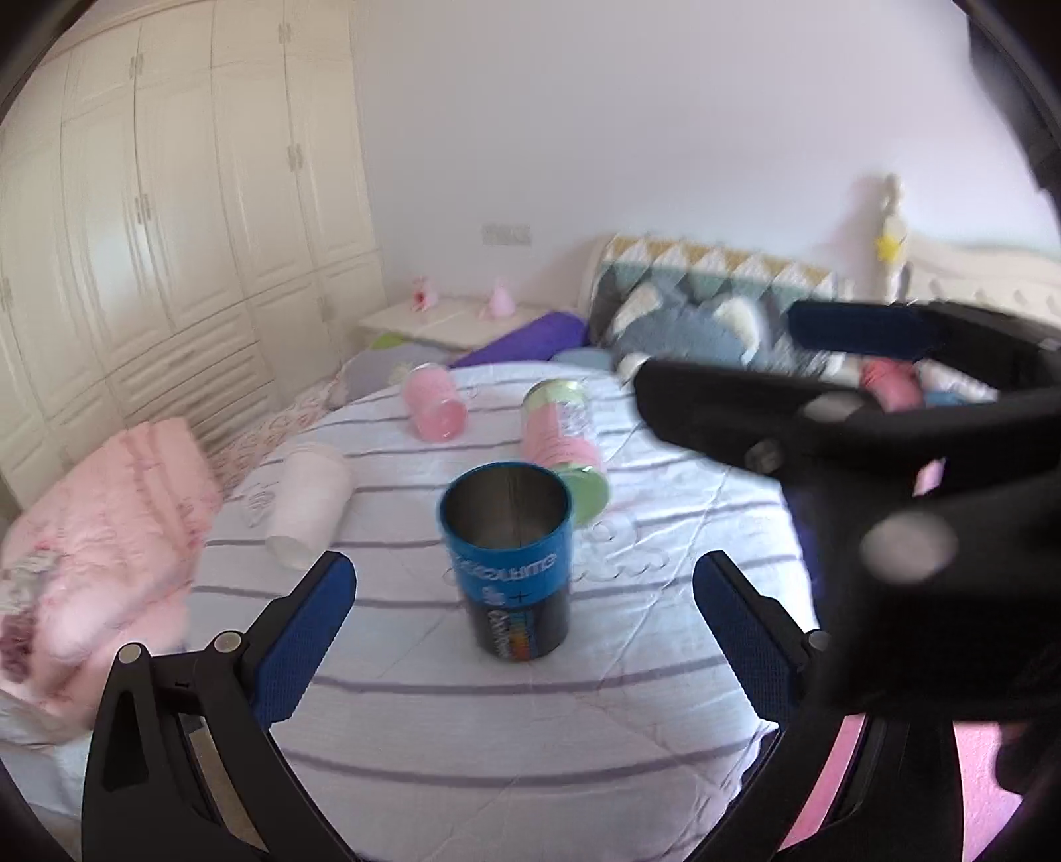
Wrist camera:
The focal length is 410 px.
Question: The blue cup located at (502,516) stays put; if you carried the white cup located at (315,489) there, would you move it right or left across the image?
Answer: right

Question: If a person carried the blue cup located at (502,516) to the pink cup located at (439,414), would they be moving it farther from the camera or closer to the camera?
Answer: farther

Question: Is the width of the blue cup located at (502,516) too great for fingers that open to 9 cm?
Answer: No.

